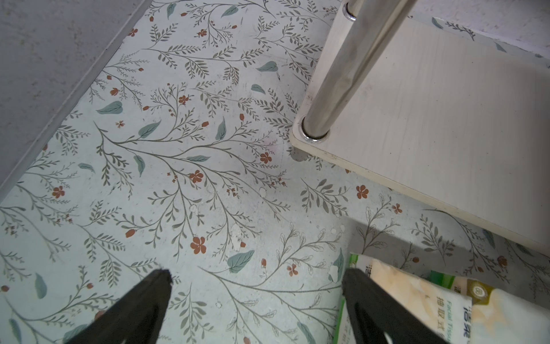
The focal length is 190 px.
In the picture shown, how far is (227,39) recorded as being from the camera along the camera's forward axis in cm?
29.5

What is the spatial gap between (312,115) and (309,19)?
237mm

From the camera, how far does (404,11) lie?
8.3 cm

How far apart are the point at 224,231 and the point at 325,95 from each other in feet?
0.55

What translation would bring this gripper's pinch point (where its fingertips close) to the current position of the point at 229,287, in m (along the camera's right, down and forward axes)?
(-0.034, 0.068, 0.111)

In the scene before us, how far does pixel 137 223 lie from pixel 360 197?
0.871 feet

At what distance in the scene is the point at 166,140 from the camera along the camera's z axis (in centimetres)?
24.8

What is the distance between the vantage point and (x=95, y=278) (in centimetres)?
20.4

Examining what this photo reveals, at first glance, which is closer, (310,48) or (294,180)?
(294,180)

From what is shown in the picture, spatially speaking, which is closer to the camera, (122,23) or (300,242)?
(300,242)

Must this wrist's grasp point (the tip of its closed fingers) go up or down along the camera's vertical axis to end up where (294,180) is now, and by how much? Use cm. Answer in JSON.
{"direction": "up", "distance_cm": 3.8}

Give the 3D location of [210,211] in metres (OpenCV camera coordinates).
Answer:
(-0.060, 0.045, 0.226)

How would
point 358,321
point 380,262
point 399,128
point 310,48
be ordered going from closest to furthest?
point 358,321
point 380,262
point 399,128
point 310,48

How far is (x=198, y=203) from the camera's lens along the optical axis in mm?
228

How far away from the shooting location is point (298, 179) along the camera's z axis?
0.24 metres

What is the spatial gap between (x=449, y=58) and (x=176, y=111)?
33.3cm

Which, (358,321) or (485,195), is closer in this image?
(358,321)

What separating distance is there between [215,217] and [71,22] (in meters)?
0.34

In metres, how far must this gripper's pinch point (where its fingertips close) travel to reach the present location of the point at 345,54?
0.12

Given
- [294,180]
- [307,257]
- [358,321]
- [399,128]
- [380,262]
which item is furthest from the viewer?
[294,180]

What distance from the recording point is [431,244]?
22.5 centimetres

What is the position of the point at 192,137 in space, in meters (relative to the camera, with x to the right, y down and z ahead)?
(-0.090, -0.040, 0.250)

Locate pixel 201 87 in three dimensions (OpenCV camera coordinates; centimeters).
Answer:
(-8.4, -10.8, 27.1)

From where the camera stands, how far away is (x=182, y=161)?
0.24 metres

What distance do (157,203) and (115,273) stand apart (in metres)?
0.08

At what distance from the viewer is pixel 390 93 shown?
0.662 ft

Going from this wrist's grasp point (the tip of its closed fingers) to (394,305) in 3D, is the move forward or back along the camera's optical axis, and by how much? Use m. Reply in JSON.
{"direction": "back", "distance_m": 0.028}
